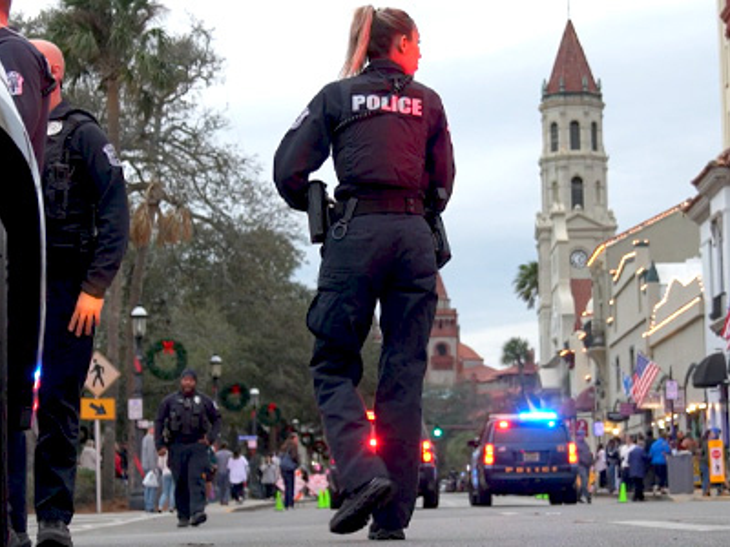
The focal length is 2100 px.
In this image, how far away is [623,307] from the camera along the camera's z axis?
72.0m

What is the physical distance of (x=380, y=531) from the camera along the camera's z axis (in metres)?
7.45

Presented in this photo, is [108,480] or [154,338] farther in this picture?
[154,338]

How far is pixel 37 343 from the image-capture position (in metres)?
4.85

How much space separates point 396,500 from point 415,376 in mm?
429

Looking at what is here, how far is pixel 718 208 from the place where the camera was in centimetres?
4467

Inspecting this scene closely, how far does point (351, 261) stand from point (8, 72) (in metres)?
1.38

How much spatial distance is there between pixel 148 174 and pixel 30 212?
38282mm

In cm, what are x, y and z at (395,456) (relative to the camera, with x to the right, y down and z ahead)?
(10, 62, 707)

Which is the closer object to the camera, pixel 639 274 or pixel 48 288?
pixel 48 288

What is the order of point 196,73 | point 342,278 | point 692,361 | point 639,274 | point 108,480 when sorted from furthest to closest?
point 639,274
point 692,361
point 196,73
point 108,480
point 342,278

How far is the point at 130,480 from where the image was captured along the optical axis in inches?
1443

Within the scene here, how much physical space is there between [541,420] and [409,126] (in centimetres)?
2738

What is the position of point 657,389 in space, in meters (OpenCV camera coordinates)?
(8.27, 3.28, 58.94)

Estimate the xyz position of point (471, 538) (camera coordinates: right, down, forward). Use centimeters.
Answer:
(42, 105, 826)

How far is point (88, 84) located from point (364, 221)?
3574cm

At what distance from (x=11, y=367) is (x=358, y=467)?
7.14ft

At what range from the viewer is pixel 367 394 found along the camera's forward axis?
63.4m

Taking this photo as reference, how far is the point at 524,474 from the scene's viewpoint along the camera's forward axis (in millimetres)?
33375

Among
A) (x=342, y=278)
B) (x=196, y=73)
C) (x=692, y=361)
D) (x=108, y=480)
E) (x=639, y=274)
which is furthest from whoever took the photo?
(x=639, y=274)

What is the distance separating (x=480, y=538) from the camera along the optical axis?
26.8ft

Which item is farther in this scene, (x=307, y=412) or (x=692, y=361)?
(x=307, y=412)

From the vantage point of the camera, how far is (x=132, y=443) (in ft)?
127
